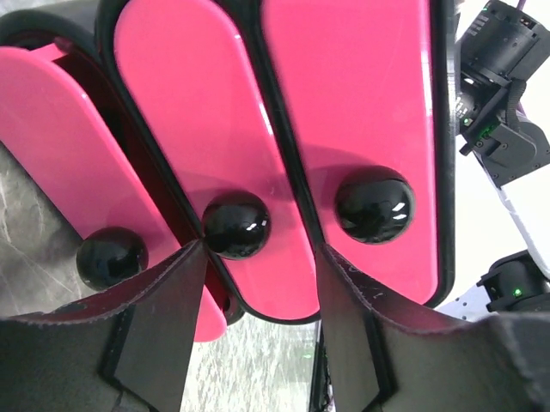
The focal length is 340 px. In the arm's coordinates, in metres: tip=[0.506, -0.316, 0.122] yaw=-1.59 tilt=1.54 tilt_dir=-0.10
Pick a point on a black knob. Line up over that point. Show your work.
Black knob: at (113, 255)
Where the gripper would land: (260, 248)
Error right in the picture ≈ -0.024 m
Error up in the picture ≈ -0.005 m
Picture right, in the arm's axes = (cos(yaw), sin(yaw)) = (cos(-1.59), sin(-1.59)) = (-0.019, -1.000)
Picture up, in the arm's axes = (-sin(yaw), cos(yaw)) = (1.000, -0.019)
Move = error right * picture right + error up * picture up = -0.024 * (-0.019, -1.000) + (-0.005) * (1.000, -0.019) = (-0.005, 0.024) m
New position = tip + move = (0.506, -0.316) + (-0.005, 0.024) = (0.501, -0.292) m
Length of the move = sqrt((-0.005)^2 + 0.024^2) = 0.025 m
Lined up before moving (within 0.02 m)? 0.025 >= 0.02, so no
